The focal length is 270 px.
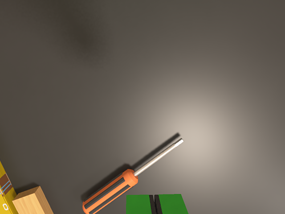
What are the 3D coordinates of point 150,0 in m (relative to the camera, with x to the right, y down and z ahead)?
(0.008, -0.107, 0.267)

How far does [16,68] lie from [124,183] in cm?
16.8

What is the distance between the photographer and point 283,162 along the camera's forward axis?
11.96 inches

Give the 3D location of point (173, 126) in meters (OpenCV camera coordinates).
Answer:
(0.034, 0.022, 0.294)

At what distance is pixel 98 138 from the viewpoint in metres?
0.295

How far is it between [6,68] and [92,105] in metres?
0.098

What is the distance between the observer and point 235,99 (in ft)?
0.947

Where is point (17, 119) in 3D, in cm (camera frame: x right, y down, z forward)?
(-13.9, 1.4, 29.0)

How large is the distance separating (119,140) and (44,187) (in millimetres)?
105

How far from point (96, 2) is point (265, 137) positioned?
0.753 ft

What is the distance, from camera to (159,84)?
0.933 ft

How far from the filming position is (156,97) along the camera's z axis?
0.287m

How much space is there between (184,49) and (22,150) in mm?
210

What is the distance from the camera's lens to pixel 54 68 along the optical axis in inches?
11.00

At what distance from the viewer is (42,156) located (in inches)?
11.77

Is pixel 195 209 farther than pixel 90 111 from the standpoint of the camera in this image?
Yes

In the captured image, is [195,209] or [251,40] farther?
[195,209]

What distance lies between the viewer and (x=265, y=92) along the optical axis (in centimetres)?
28.8

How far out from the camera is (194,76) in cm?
28.3

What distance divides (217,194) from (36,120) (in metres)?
0.222
